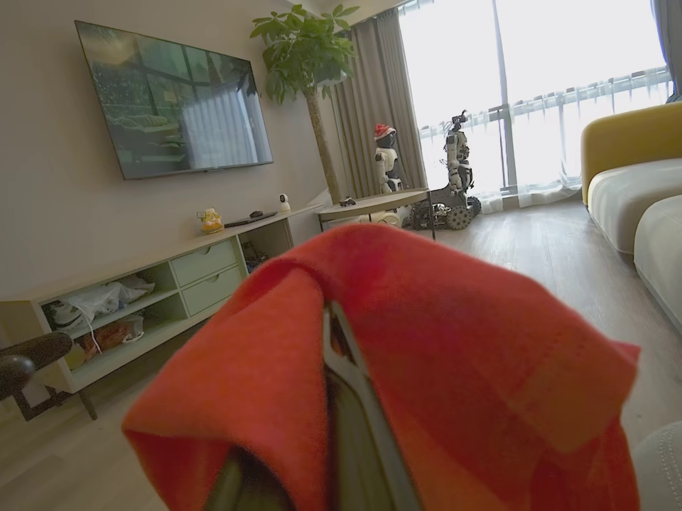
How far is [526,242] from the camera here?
7.673ft

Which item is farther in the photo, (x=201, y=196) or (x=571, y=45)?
(x=571, y=45)

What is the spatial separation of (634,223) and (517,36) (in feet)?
8.81

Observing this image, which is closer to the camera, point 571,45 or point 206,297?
point 206,297

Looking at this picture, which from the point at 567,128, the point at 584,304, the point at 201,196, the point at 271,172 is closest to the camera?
the point at 584,304

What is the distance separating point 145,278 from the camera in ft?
5.42

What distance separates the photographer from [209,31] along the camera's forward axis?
7.742ft

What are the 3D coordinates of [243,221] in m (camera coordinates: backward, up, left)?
(-2.261, 0.219, 0.638)

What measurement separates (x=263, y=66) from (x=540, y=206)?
2.72 m

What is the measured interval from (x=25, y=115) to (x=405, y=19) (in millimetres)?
3507

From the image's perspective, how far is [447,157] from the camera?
3210 mm

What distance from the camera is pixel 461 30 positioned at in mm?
3472

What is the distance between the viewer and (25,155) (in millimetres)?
1378

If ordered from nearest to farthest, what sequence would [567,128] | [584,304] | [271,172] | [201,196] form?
[584,304] → [201,196] → [271,172] → [567,128]

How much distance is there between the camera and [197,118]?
83.38 inches

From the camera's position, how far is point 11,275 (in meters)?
1.30

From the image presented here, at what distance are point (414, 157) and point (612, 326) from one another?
2.78 m

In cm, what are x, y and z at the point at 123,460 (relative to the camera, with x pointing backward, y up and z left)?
(-99.8, -61.7, 64.8)

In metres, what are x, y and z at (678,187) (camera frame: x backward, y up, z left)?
(-1.400, 0.260, -1.276)

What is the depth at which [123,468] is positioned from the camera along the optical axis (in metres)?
0.97

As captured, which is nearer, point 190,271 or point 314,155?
point 190,271

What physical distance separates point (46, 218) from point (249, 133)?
1.45m

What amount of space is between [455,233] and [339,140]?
5.376 ft
